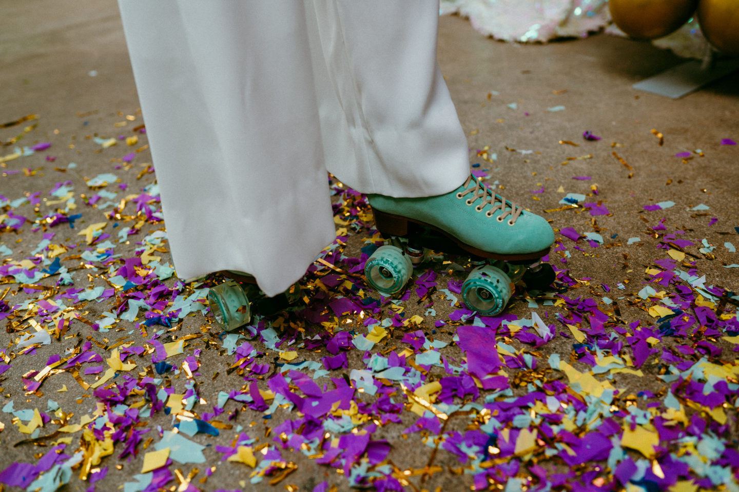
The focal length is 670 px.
Prompt: Looking at this photo, is the skate sole farther from the camera than the yellow confetti piece located at (584, 380)? Return a boolean.
Response: true

Prompt: Looking at this photo, is the light blue confetti piece located at (181, 448) farther from the camera than the roller skate located at (462, 235)? Return a boolean.
Response: false

Prompt: Looking at this photo, is the suede skate boot farther from the camera than point (183, 98)? Return a boolean.
Response: true

Prompt: Looking at this photo, is point (277, 247) farther from the camera than point (598, 161)? Return a boolean.
Response: false

